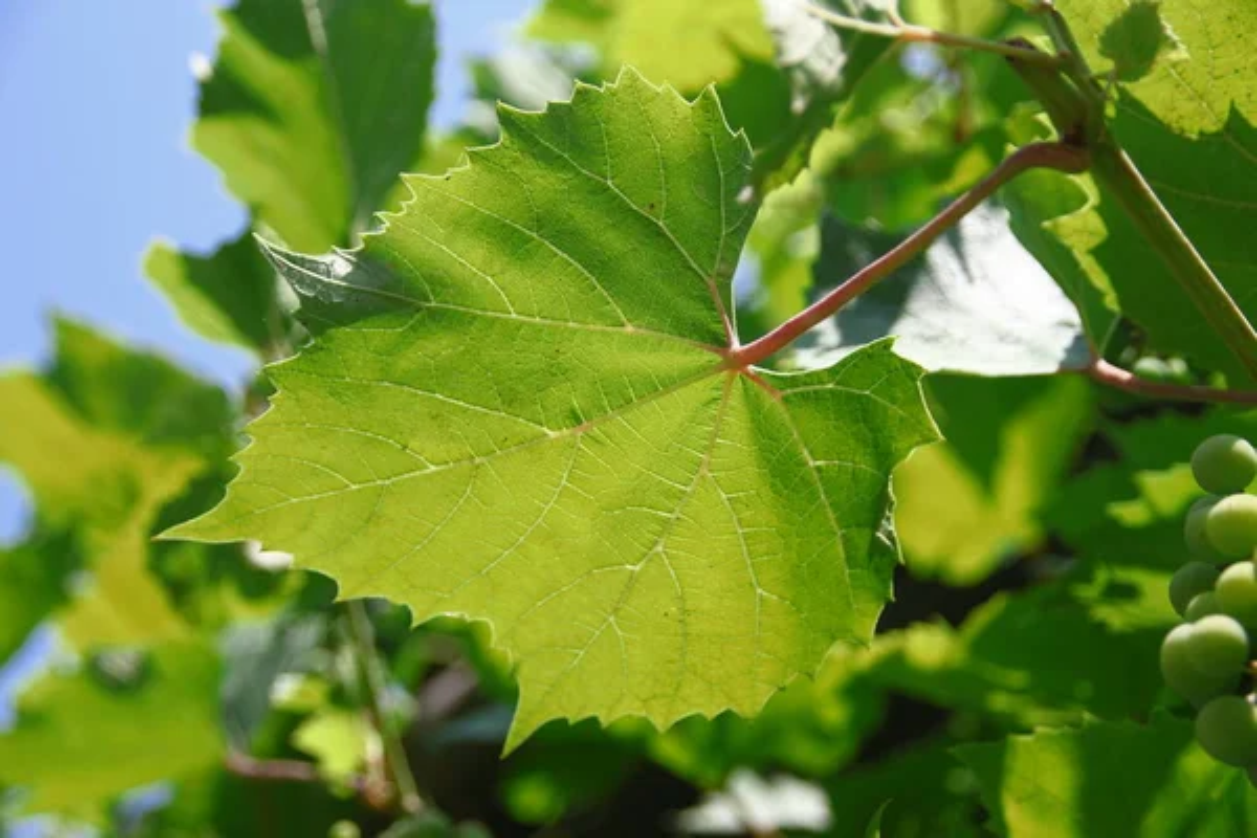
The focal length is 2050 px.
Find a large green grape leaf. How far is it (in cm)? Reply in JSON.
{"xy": [579, 424], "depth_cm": 36.8}
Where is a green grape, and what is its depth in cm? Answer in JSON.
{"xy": [1188, 673], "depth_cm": 32.7}
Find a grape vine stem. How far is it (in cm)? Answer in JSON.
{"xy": [910, 248], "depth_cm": 35.8}
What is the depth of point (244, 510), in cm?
34.9
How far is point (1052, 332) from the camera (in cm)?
43.0
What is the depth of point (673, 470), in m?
0.372
